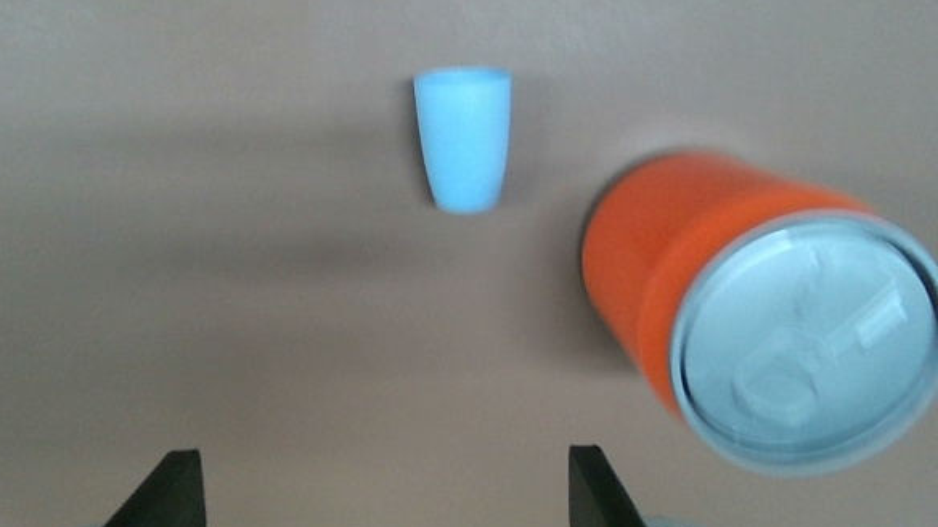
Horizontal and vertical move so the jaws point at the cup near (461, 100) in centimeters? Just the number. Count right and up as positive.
(+3.8, +12.0)
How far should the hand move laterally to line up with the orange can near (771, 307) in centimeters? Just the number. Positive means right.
+21.3
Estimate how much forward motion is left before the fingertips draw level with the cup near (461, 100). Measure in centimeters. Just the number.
30.5
